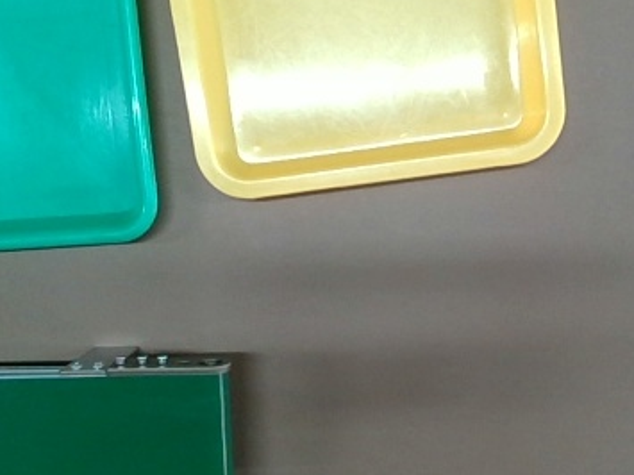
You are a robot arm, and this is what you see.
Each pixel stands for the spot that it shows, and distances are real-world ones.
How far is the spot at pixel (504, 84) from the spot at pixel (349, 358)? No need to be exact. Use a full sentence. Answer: The estimated distance from the spot at pixel (349, 358) to the spot at pixel (504, 84) is 9 inches.
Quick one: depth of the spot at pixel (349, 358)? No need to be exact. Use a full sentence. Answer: The z-distance from the camera to the spot at pixel (349, 358) is 21 inches.
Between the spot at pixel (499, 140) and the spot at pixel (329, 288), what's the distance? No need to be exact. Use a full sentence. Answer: Between the spot at pixel (499, 140) and the spot at pixel (329, 288), the distance is 7 inches.
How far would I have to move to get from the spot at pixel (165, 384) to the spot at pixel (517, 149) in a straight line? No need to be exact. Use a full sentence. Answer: Taking depth into account, the spot at pixel (165, 384) and the spot at pixel (517, 149) are 12 inches apart.
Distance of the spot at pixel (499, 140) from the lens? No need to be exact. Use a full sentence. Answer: The camera is separated from the spot at pixel (499, 140) by 20 inches.
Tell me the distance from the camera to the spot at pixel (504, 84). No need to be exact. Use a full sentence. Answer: The depth of the spot at pixel (504, 84) is 20 inches.
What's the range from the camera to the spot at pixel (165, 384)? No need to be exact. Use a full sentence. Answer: The depth of the spot at pixel (165, 384) is 19 inches.
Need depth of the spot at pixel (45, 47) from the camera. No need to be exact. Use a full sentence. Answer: The photo places the spot at pixel (45, 47) at a depth of 21 inches.
